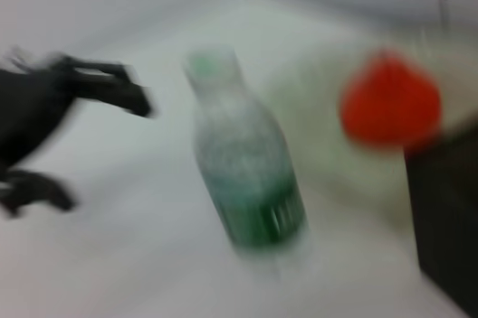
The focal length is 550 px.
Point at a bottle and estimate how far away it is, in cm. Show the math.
Pixel: (243, 159)
Opposite edges: (196, 160), (281, 134)
Size in pixels = sqrt((281 - 196)**2 + (160 - 134)**2) = 89 px
True size ~ 5.8 cm
Distance = focal length * true size / size in pixels = 550 * 5.8 / 89 = 35.8 cm
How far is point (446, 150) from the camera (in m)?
0.304
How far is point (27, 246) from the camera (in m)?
0.499
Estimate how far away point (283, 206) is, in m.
0.355
